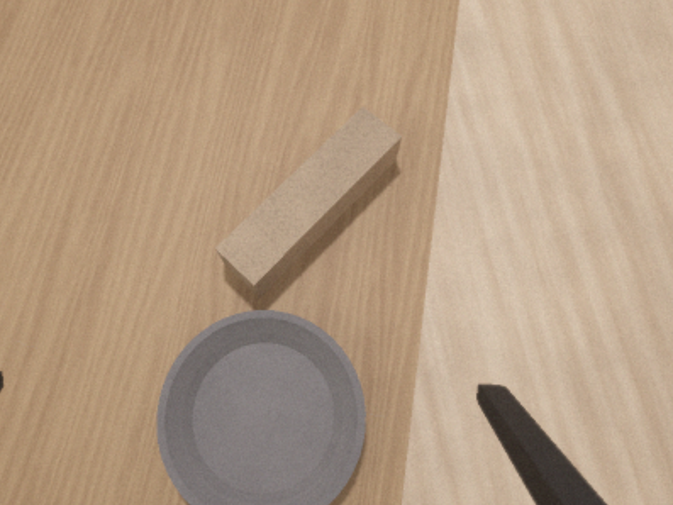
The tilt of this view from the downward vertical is 18°.
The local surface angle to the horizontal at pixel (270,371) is 0°.
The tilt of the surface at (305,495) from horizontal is 47°.
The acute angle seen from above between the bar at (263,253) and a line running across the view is 48°.
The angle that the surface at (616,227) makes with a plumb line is 90°.
